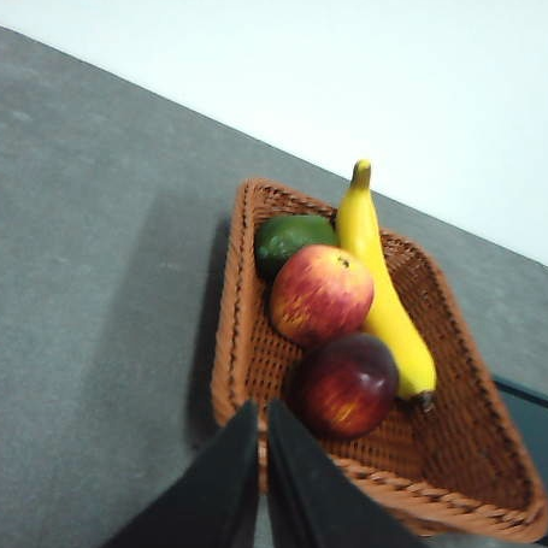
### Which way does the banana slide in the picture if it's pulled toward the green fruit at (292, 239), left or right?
left

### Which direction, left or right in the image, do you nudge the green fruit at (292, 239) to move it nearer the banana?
right

